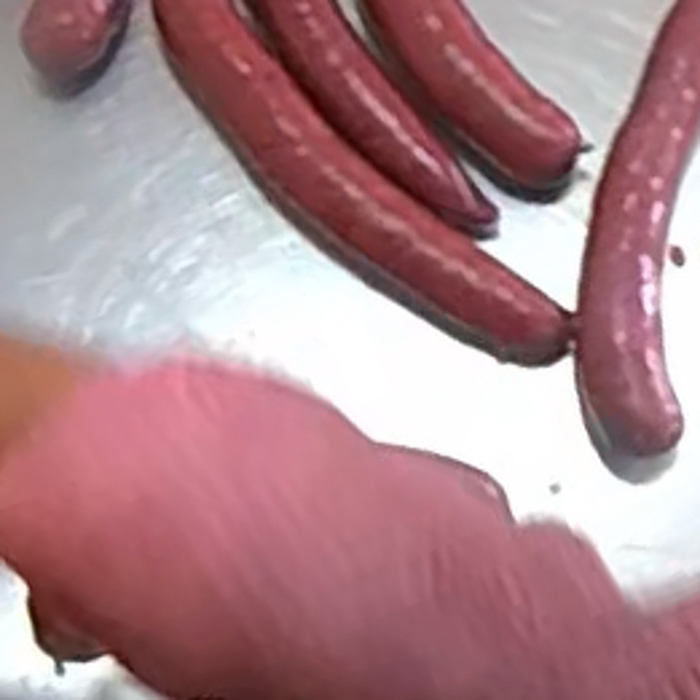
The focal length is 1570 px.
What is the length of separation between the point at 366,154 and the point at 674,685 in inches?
17.21

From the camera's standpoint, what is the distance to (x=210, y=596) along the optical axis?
0.36 metres

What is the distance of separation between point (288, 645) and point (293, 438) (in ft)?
0.24

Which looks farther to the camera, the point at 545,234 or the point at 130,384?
the point at 545,234

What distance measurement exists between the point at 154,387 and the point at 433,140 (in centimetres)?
38.4

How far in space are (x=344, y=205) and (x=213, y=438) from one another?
0.36m

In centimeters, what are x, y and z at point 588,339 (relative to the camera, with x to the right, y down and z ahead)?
(11.0, -0.5, 72.0)

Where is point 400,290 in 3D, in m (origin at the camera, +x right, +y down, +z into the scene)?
(0.024, -0.028, 0.749)

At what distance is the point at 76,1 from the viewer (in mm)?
761

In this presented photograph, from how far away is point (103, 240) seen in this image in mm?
776

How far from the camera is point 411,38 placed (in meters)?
0.75

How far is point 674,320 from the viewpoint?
75.4cm

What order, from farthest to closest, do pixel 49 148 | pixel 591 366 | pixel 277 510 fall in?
pixel 49 148 → pixel 591 366 → pixel 277 510

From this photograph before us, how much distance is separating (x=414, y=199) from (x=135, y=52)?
0.16m

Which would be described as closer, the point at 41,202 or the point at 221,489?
the point at 221,489

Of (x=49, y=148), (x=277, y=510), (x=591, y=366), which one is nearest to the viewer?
(x=277, y=510)

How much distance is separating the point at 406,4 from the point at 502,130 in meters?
0.08

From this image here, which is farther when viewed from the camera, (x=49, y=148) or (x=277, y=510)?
(x=49, y=148)

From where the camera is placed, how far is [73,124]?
0.79 metres

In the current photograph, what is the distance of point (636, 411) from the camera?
0.70 metres

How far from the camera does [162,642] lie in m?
0.38

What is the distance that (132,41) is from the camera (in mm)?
794

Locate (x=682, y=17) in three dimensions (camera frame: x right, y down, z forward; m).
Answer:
(0.162, -0.162, 0.763)
